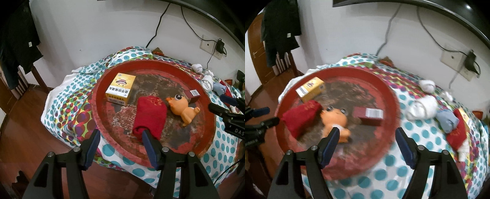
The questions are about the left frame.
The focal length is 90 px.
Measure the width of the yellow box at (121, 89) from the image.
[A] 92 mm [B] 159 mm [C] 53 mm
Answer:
C
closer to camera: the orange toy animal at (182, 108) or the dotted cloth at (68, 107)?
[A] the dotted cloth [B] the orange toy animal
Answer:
B
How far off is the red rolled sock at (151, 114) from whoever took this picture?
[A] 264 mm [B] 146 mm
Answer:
B
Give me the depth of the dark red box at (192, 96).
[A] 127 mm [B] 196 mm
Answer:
B
